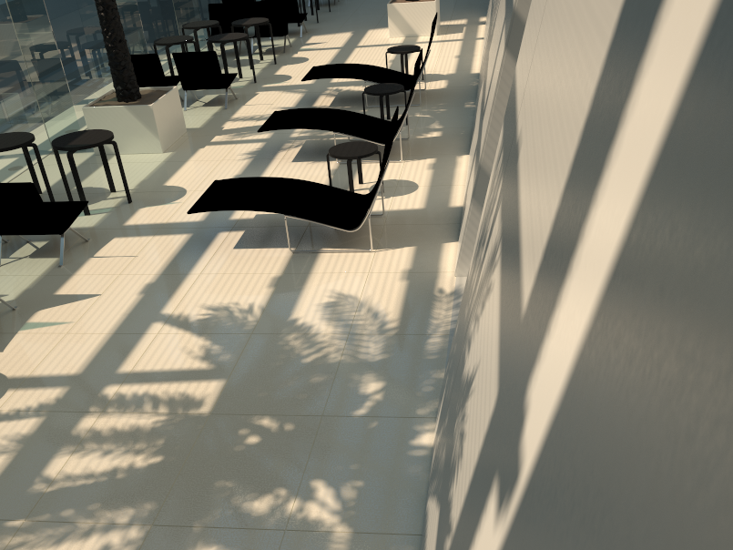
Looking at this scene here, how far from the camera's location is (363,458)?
503cm

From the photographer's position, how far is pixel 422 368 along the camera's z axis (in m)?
5.94

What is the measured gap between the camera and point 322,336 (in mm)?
6502

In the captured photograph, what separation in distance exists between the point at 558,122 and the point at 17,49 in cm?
1067

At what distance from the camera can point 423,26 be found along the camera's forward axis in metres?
17.3

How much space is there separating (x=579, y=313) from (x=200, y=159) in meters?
10.1

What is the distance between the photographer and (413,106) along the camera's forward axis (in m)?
12.6

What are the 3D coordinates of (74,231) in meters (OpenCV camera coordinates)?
(-3.02, -0.42, 8.51)

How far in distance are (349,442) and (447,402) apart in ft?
3.31

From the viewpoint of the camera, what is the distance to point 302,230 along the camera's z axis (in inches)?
336

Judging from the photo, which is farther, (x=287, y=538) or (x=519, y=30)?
(x=519, y=30)

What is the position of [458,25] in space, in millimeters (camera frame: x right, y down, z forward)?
(2010, -5313, 18163)

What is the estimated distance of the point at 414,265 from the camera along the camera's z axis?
7.57 metres

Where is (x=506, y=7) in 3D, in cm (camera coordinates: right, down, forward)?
(128, -239, 761)

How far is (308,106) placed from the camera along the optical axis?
42.9 feet

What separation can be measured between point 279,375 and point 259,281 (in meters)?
1.69

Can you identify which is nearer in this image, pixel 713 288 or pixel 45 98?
pixel 713 288

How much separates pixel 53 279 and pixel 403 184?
400 centimetres

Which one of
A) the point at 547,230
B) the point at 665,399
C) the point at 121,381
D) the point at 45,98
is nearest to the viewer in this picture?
the point at 665,399

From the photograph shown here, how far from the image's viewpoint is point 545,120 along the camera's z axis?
2495 mm

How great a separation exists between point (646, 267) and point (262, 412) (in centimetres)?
483

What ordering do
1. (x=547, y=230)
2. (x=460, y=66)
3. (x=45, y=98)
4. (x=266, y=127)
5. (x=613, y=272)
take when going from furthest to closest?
(x=460, y=66), (x=45, y=98), (x=266, y=127), (x=547, y=230), (x=613, y=272)
